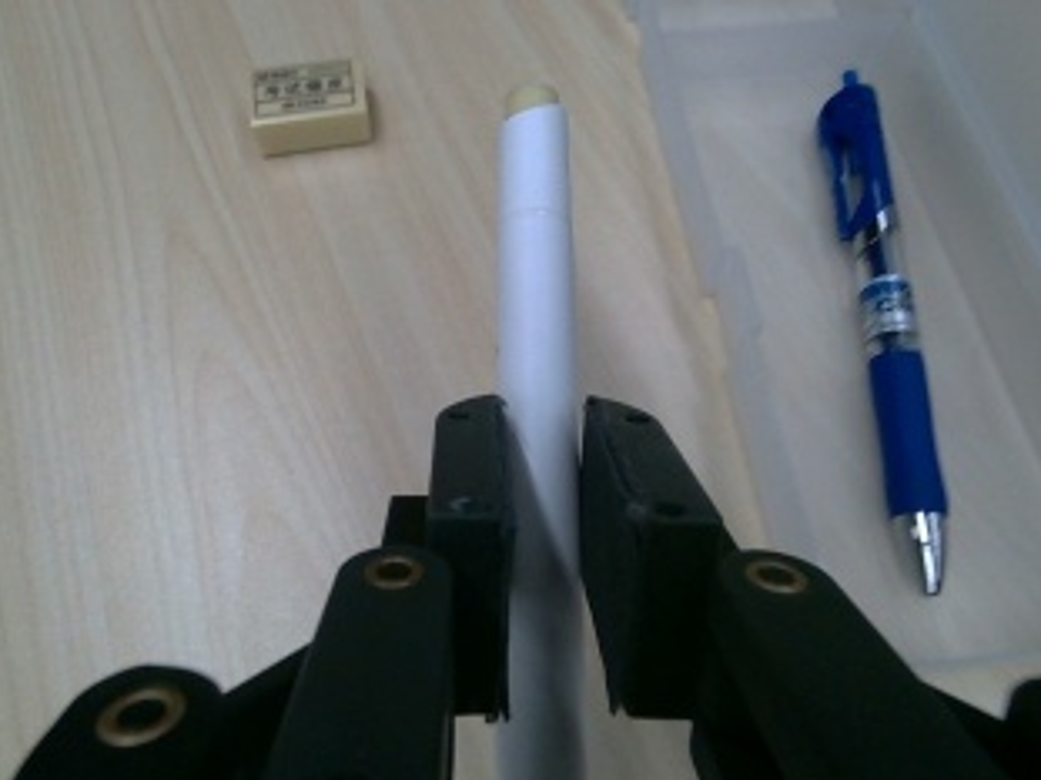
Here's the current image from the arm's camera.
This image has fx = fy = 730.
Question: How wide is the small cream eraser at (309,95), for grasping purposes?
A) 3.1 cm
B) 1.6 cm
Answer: A

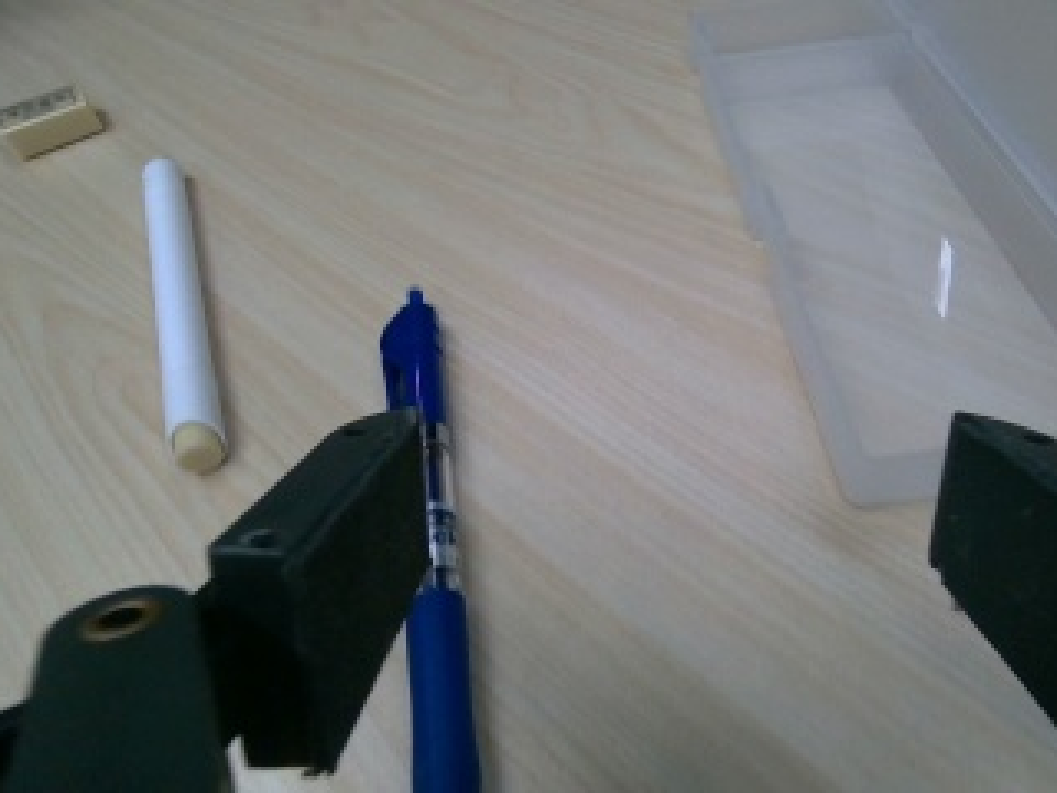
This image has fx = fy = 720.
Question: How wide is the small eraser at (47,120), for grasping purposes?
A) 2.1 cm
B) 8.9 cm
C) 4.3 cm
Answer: A

